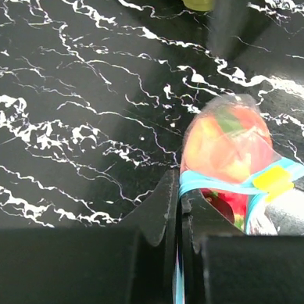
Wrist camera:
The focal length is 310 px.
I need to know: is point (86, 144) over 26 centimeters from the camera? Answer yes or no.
Yes

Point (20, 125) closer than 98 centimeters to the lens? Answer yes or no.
Yes

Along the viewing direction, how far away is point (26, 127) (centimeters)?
49.5 centimeters

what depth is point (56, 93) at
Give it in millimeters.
495 millimeters

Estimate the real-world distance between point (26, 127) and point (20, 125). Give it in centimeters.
1.0 centimeters

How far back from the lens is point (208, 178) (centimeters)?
13.7 centimeters

